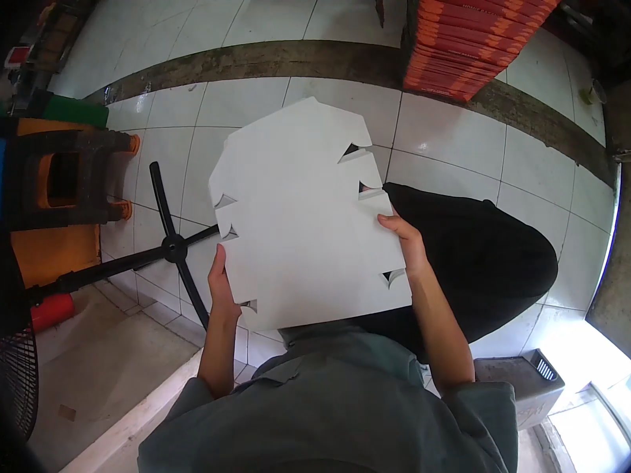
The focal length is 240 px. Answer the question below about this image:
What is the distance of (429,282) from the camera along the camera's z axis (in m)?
0.33

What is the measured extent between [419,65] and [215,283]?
0.54 metres

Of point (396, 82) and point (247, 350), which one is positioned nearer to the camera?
point (396, 82)

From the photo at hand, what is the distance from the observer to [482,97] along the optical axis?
439 mm

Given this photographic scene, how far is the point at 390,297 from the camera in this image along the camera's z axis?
334 millimetres

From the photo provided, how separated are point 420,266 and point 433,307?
7.2 centimetres

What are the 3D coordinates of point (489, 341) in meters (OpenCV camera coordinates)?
(0.517, 0.324, 0.537)

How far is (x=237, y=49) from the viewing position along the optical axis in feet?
1.85

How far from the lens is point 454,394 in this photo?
24.5 centimetres

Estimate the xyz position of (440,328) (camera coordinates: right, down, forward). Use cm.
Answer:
(18.6, 14.1, 31.2)

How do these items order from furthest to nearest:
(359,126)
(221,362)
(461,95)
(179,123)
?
(179,123), (461,95), (221,362), (359,126)

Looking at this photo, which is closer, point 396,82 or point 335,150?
point 335,150

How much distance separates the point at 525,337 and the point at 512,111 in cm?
67.9

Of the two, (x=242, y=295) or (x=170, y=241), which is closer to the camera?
(x=242, y=295)

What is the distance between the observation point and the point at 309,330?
17.46 inches

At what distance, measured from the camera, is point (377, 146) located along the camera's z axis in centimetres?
52.8

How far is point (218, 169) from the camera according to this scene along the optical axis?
1.272 feet

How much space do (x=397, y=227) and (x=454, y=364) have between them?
238 millimetres

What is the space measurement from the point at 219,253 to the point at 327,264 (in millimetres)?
176

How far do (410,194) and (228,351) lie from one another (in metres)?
0.47

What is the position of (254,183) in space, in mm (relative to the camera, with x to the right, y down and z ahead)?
(-98, -83, 370)

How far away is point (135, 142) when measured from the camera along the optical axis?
67.4cm

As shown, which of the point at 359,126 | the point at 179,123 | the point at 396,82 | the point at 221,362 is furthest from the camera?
the point at 179,123
